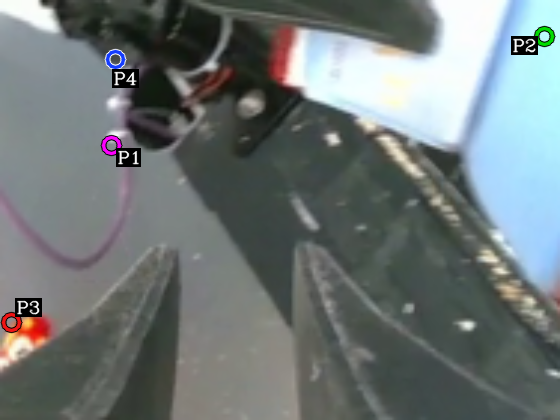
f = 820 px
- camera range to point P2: 231 millimeters.
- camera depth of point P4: 535 millimeters.
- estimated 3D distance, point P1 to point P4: 138 millimeters.
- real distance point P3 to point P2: 579 millimeters.
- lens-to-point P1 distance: 661 millimeters.
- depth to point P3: 701 millimeters.
